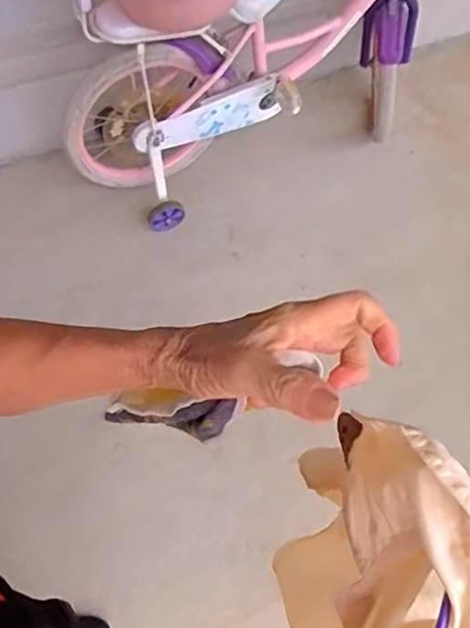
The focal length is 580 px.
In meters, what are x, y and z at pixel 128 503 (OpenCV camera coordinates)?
(-0.237, 0.422, 1.260)

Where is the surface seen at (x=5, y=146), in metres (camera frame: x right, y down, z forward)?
(-0.637, -0.460, 1.580)

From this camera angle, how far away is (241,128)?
1.61 meters

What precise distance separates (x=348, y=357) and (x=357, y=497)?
8.2 cm

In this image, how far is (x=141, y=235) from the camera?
1646mm

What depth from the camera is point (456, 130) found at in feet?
6.43

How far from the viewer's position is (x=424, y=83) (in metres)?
2.05

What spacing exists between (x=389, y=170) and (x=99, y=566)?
130.8 centimetres

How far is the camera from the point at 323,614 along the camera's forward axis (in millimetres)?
428

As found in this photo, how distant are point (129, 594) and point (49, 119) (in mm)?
1228

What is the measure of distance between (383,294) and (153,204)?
682 mm

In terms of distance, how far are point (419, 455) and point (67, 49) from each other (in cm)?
148.5

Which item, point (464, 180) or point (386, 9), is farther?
point (464, 180)

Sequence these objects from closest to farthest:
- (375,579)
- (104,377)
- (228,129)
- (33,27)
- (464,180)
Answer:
(375,579), (104,377), (33,27), (228,129), (464,180)

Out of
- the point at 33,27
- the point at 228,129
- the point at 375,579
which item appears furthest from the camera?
the point at 228,129

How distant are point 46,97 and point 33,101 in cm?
3.7

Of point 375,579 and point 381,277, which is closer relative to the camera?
point 375,579

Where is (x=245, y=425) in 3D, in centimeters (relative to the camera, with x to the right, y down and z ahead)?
(2.1, 25.0, 128.9)

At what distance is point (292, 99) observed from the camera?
145.1cm

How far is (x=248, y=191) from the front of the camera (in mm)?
1636

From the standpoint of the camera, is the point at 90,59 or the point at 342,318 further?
the point at 90,59

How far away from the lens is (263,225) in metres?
1.63

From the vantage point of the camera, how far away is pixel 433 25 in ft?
6.80
